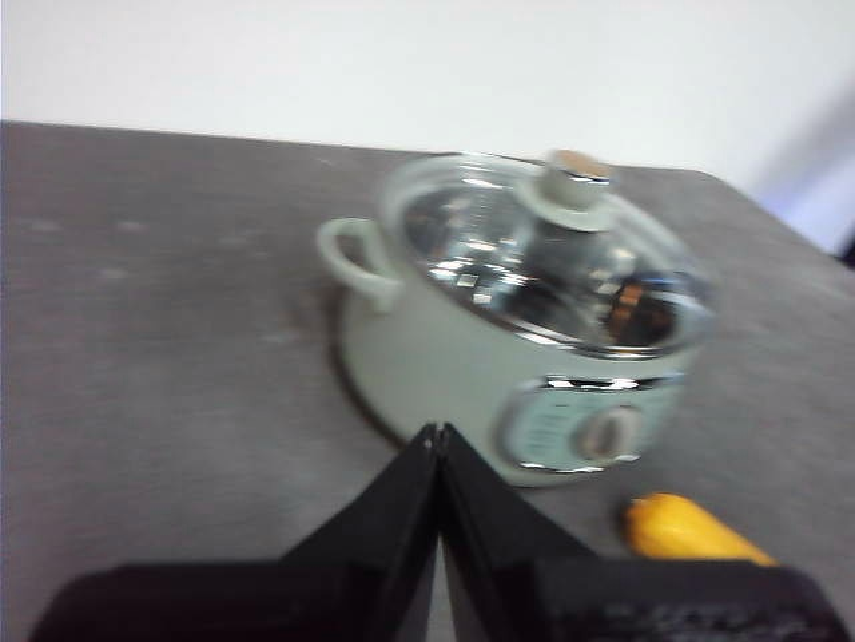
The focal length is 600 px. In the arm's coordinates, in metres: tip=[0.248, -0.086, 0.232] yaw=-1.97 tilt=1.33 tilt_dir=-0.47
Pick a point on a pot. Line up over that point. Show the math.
Pot: pixel (458, 308)
Spot straight below the gripper: below the image
Error right in the image ≈ 0.035 m
Error up in the image ≈ 0.185 m
Image right, in the arm's axes = (cos(yaw), sin(yaw)) = (cos(-1.97), sin(-1.97)) = (-0.389, -0.921)
Image up, in the arm's axes = (-sin(yaw), cos(yaw)) = (0.921, -0.389)
Move = error right · image right + error up · image up = 0.035 · (-0.389, -0.921) + 0.185 · (0.921, -0.389) = (0.157, -0.104) m
Target = tip + move = (0.248, -0.086) + (0.157, -0.104) = (0.405, -0.190) m
Distance to move = √(0.157² + (-0.104)²) = 0.188 m
Lined up to begin with (within 0.02 m)? 0.188 ≥ 0.02, so no
